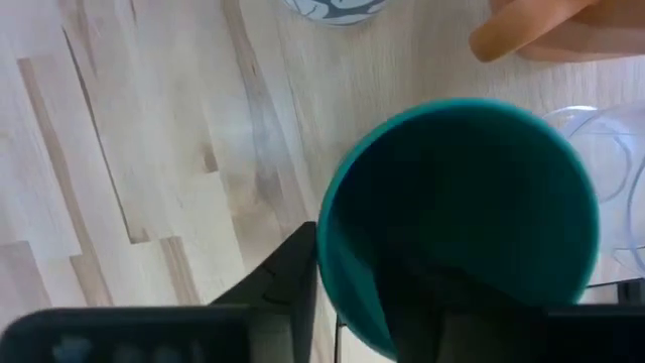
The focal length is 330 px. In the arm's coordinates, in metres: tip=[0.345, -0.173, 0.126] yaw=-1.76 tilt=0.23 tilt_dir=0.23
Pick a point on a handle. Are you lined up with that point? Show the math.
Handle: pixel (527, 18)
Where the gripper would land: (353, 179)
Gap right in the picture ≈ 0.056 m
Gap up in the picture ≈ 0.072 m
Picture right, in the arm's axes = (cos(yaw), sin(yaw)) = (cos(-1.76), sin(-1.76)) = (-0.188, -0.982)
Picture up, in the arm's axes = (-sin(yaw), cos(yaw)) = (0.982, -0.188)
Move = gap right × picture right + gap up × picture up = 0.056 × (-0.188, -0.982) + 0.072 × (0.982, -0.188) = (0.060, -0.069) m
Goal = tip + move = (0.345, -0.173) + (0.060, -0.069) = (0.405, -0.242) m
Distance to move = √(0.060² + (-0.069)²) = 0.091 m
Lined up (within 0.02 m)? 0.091 ≥ 0.02, so no
